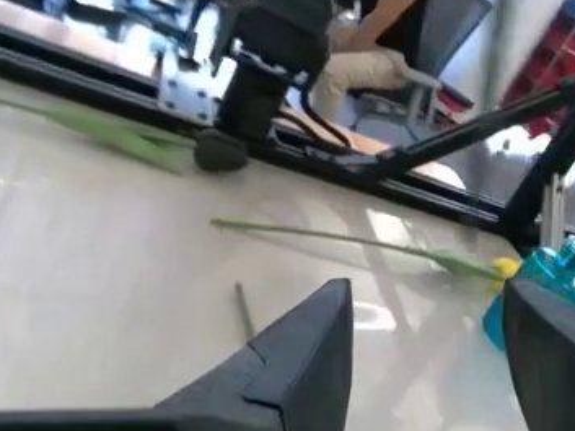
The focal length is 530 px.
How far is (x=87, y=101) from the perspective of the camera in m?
0.482

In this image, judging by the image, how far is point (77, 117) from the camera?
446 mm

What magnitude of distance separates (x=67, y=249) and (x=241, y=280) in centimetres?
10.7

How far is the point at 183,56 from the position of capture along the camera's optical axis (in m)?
0.619

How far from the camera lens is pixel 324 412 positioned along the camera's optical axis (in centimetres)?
7.7

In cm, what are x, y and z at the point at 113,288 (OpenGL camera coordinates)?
(-9.7, -4.2, -32.3)

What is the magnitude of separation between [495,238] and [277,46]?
356 millimetres

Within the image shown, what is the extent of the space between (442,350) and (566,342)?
1.141 feet

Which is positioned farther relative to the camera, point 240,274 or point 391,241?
point 391,241

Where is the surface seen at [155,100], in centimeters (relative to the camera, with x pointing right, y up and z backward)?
(-12.0, 10.8, -51.9)

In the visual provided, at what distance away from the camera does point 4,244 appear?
0.320m

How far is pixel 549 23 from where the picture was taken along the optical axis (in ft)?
12.372

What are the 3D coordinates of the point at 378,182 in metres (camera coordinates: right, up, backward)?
(0.102, 0.036, -0.577)

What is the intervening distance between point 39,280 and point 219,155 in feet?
0.653

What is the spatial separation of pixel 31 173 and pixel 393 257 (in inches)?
11.56

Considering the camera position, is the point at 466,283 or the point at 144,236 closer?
the point at 144,236

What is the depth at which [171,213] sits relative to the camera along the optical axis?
1.329 feet

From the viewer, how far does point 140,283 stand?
0.335 m

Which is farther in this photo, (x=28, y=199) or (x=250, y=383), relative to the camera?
(x=28, y=199)

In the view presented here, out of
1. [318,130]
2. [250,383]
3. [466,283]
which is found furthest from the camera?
[318,130]

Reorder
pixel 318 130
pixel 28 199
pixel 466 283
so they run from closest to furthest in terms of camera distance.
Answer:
pixel 28 199
pixel 466 283
pixel 318 130

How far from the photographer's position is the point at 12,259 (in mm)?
314

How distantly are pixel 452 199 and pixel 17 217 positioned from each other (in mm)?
484
